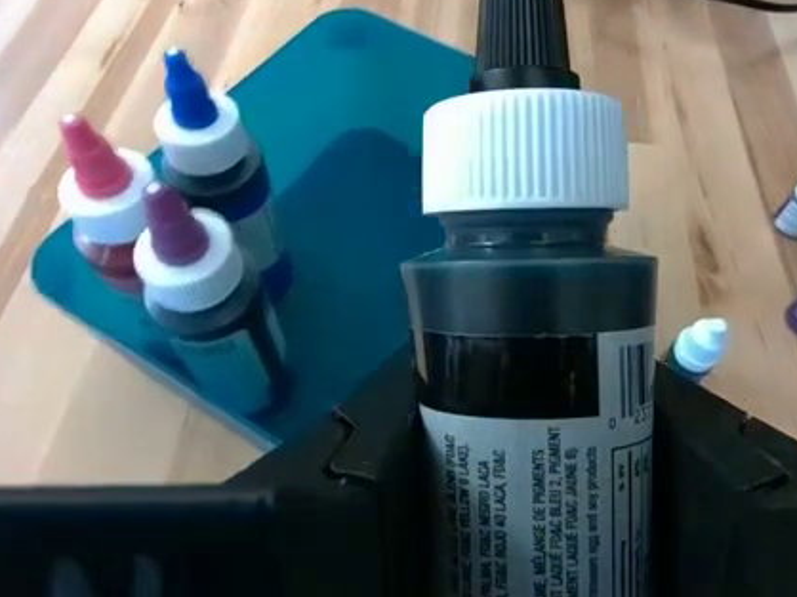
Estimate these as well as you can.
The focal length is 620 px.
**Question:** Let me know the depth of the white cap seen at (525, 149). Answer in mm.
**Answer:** 71 millimeters

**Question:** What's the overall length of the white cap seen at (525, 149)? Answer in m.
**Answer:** 0.026 meters

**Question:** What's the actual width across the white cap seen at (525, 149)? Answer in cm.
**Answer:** 1.4 centimeters

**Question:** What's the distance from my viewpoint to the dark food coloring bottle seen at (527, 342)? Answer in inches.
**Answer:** 2.7 inches

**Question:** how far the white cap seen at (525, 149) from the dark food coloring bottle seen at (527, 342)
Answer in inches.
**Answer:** 0.9 inches

